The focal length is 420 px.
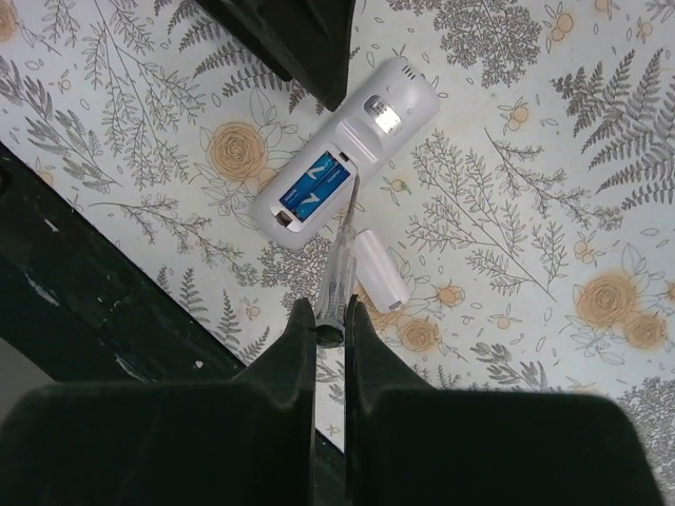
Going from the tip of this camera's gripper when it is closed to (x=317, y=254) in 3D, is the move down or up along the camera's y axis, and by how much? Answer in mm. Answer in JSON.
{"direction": "up", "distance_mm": 21}

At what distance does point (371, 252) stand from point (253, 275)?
88 mm

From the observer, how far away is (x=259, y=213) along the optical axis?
277mm

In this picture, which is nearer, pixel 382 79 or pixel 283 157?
pixel 382 79

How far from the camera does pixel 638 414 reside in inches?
12.98

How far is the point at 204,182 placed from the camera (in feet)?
0.948

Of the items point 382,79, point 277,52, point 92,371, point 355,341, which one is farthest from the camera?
point 92,371

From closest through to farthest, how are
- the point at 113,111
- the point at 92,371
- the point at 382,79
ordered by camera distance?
1. the point at 382,79
2. the point at 113,111
3. the point at 92,371

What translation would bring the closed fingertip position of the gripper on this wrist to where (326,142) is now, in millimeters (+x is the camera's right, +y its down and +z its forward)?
(-6, -92, 114)

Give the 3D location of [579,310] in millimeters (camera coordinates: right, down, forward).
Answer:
(181, 40, 308)

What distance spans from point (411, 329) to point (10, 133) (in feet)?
1.037

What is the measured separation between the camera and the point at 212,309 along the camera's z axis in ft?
1.023

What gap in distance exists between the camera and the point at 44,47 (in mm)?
269

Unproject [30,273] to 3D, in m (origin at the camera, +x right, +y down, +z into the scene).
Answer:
(-0.233, 0.012, 0.309)

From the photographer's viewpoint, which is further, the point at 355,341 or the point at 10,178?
the point at 10,178

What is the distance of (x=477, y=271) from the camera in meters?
0.302

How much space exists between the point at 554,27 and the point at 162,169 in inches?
10.81

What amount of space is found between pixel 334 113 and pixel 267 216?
82mm

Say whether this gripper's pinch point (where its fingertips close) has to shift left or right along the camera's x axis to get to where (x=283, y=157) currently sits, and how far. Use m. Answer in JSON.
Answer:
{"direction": "left", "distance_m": 0.036}

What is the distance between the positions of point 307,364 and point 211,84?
241 millimetres

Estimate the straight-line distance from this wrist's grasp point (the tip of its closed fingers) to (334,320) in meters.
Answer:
0.023

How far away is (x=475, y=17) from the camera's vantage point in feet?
0.854

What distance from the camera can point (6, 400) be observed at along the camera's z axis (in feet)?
1.099

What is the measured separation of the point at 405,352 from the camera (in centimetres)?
31.9

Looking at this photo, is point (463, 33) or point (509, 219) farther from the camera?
point (509, 219)

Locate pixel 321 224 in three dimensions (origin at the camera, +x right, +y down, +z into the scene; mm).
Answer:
(-11, -23, 281)

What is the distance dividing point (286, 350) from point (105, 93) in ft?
0.867
